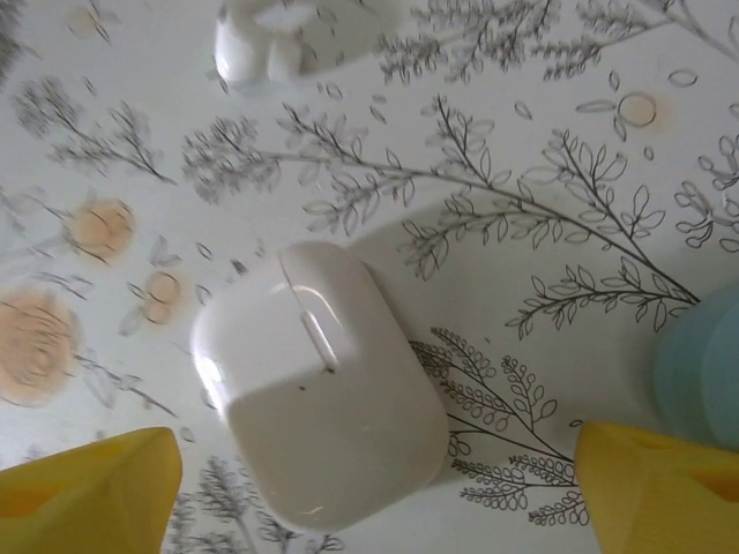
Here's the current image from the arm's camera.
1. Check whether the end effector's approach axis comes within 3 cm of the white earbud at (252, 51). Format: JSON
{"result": false}
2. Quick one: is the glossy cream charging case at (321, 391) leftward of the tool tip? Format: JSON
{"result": true}
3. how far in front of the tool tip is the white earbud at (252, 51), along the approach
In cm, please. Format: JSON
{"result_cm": 6.2}
